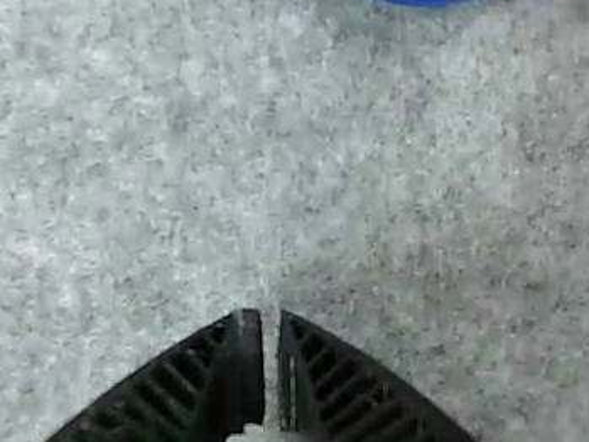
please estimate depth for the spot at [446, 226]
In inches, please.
roughly 5.4 in

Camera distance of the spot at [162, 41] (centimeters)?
roughly 14.3 cm

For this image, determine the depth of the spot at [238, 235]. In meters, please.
roughly 0.139 m

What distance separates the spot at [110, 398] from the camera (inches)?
roughly 4.1 in

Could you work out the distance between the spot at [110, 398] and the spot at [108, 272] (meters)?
roughly 0.040 m

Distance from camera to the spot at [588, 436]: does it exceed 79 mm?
yes

